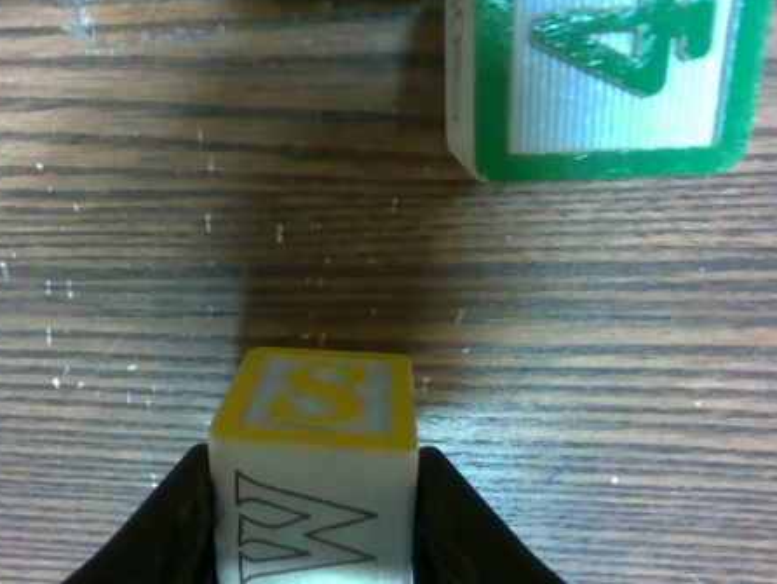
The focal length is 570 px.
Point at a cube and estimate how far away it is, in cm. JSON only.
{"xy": [314, 429], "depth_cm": 8.2}
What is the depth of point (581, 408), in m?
0.10
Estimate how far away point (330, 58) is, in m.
0.09
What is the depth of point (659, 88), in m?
0.06
